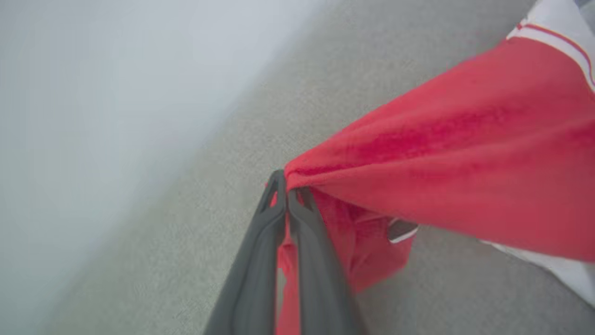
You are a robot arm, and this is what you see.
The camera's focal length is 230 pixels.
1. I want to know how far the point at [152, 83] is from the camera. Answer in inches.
About 13.7in
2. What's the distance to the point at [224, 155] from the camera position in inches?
About 11.4in
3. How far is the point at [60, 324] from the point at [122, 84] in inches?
About 12.6in
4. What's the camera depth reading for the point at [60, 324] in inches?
About 10.1in
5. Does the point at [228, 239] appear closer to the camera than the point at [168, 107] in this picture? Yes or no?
Yes
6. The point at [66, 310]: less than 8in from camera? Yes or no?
No
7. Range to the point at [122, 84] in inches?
About 12.7in
